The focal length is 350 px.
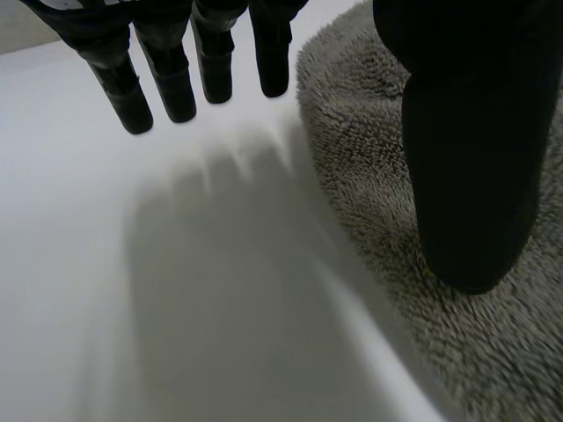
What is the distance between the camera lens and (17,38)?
1.808 ft
